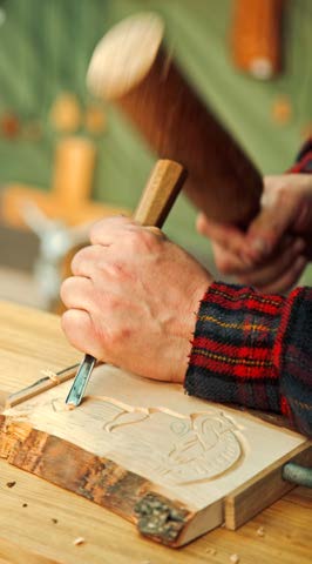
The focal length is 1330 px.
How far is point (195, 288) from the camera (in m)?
1.00
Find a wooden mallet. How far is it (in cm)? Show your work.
Position in the image: (174, 119)
Edges: (108, 32), (251, 217)
Apparent size = √((251 − 108)² + (217 − 32)²) = 234 px
Actual size ≈ 17.5 cm
Distance from the camera = focal length × actual size ÷ apparent size = 1330 × 17.5 ÷ 234 = 99.5 cm
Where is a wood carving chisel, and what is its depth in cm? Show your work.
Position in the image: (143, 216)
Edges: (70, 407), (174, 162)
Apparent size = √((174 − 70)² + (407 − 162)²) = 266 px
Actual size ≈ 20.7 cm
Distance from the camera = focal length × actual size ÷ apparent size = 1330 × 20.7 ÷ 266 = 103.5 cm
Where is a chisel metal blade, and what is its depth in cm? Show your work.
Position in the image: (81, 381)
Edges: (69, 405), (90, 355)
Apparent size = √((90 − 69)² + (405 − 355)²) = 54 px
Actual size ≈ 4.0 cm
Distance from the camera = focal length × actual size ÷ apparent size = 1330 × 4.0 ÷ 54 = 98.5 cm
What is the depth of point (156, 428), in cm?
92.8
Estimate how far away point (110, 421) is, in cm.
93.2
